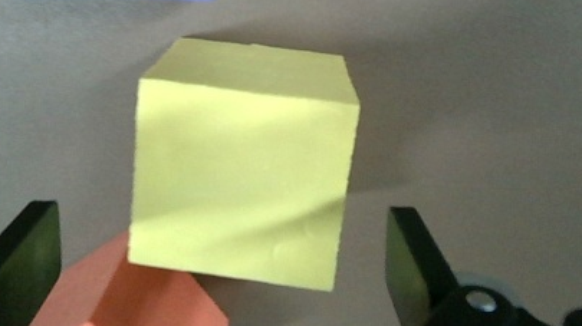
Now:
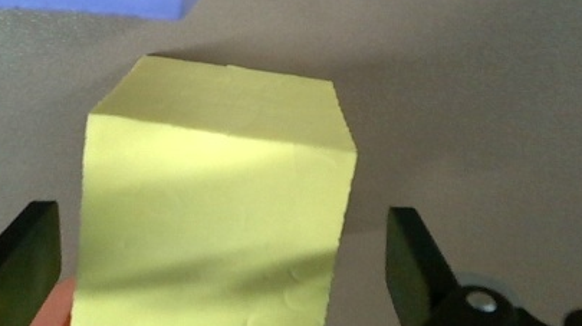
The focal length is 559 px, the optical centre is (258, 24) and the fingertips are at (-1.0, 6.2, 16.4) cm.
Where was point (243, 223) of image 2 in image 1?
[267, 166]
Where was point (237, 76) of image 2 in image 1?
[261, 52]
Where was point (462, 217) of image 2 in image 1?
[463, 177]
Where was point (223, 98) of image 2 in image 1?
[249, 67]
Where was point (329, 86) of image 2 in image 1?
[340, 59]
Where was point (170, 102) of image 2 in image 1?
[205, 70]
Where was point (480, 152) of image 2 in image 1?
[477, 116]
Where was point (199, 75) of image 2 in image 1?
[227, 51]
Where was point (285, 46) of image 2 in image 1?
[301, 26]
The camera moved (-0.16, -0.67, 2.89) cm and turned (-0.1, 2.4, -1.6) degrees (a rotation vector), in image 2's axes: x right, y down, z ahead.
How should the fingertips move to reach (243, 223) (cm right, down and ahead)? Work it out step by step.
Same point in image 1: (267, 166)
Lens distortion: small
Corrected for the turn = (267, 166) rotated by (0.1, -2.4, 1.6) degrees = (240, 165)
Disparity in y = 165 - 223 = -58 px
Pixels from centre = 165 - 24 = 141 px
Depth = (focal length * move down - pixels from centre * move ahead) / disparity = (559 * (-0.67) - 141 * 2.89) / (-58) = (-374.53 - 407.49) / (-58) = -782.02 / (-58) = 13.5 cm
Right of the camera = (x - centre x) * depth / focal length = (243 - 258) * 13.5 / 559 = -0.4 cm
Down from the camera = (y - centre y) * depth / focal length = (223 - 24) * 13.5 / 559 = 4.8 cm
Offset = (right, down, depth) - fingertips = (-0.4, 4.8, 13.5) - (-1.0, 6.2, 16.4) = (0.6, -1.4, -2.9) cm
Between the fingers? maybe
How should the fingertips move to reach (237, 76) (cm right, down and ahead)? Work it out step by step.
Same point in image 1: (261, 52)
Lens distortion: small
Corrected for the turn = (261, 52) rotated by (0.1, -2.4, 1.6) degrees = (237, 51)
Disparity in y = 51 - 76 = -25 px
Pixels from centre = 51 - 24 = 27 px
Depth = (focal length * move down - pixels from centre * move ahead) / disparity = (559 * (-0.67) - 27 * 2.89) / (-25) = (-374.53 - 78.03) / (-25) = -452.56 / (-25) = 18.1 cm
Right of the camera = (x - centre x) * depth / focal length = (237 - 258) * 18.1 / 559 = -0.7 cm
Down from the camera = (y - centre y) * depth / focal length = (76 - 24) * 18.1 / 559 = 1.7 cm
Offset = (right, down, depth) - fingertips = (-0.7, 1.7, 18.1) - (-1.0, 6.2, 16.4) = (0.3, -4.5, 1.7) cm
Between the fingers? no
